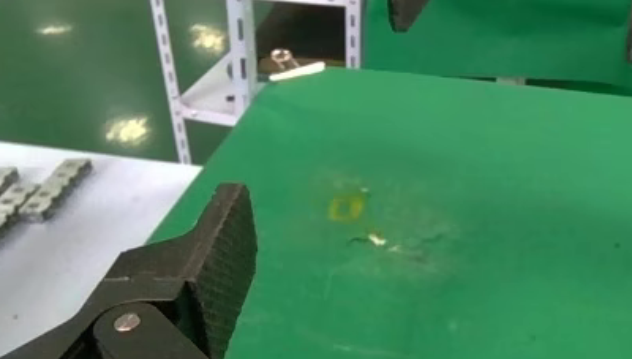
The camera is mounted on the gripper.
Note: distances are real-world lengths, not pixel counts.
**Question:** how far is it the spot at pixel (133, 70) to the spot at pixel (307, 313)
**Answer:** approx. 238.7cm

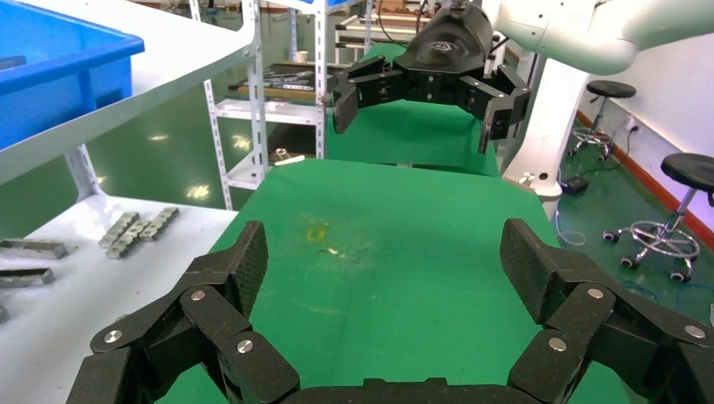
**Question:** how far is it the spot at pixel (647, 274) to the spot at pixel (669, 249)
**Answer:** approx. 30.5cm

